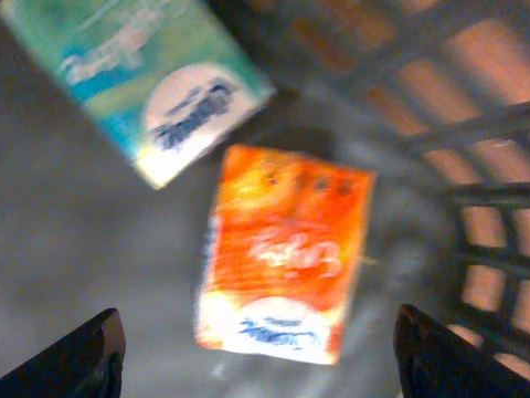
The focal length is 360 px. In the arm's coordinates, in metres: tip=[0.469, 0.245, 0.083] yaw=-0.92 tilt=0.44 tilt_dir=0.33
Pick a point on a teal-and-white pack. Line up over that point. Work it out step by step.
Teal-and-white pack: at (134, 77)
Where the gripper would land: (245, 291)
Gap right in the image ≈ -0.037 m
Gap up in the image ≈ 0.071 m
Image right, in the arm's axes = (cos(yaw), sin(yaw)) = (cos(-0.92), sin(-0.92)) = (0.606, -0.796)
Image up, in the arm's axes = (-sin(yaw), cos(yaw)) = (0.796, 0.606)
Move = gap right · image right + gap up · image up = -0.037 · (0.606, -0.796) + 0.071 · (0.796, 0.606) = (0.034, 0.072) m
Target = tip + move = (0.469, 0.245) + (0.034, 0.072) = (0.503, 0.317) m
Distance to move = √(0.034² + 0.072²) = 0.080 m
Lined up before moving (within 0.02 m)? 0.080 ≥ 0.02, so no
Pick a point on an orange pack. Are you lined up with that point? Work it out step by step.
Orange pack: at (283, 254)
Where the gripper would land: (245, 291)
Gap right in the image ≈ 0.012 m
Gap up in the image ≈ 0.013 m
Image right, in the arm's axes = (cos(yaw), sin(yaw)) = (cos(-0.92), sin(-0.92)) = (0.606, -0.796)
Image up, in the arm's axes = (-sin(yaw), cos(yaw)) = (0.796, 0.606)
Move = gap right · image right + gap up · image up = 0.012 · (0.606, -0.796) + 0.013 · (0.796, 0.606) = (0.018, -0.002) m
Target = tip + move = (0.469, 0.245) + (0.018, -0.002) = (0.487, 0.243) m
Distance to move = √(0.018² + (-0.002)²) = 0.018 m
Lined up (within 0.02 m)? 0.018 < 0.02, so yes
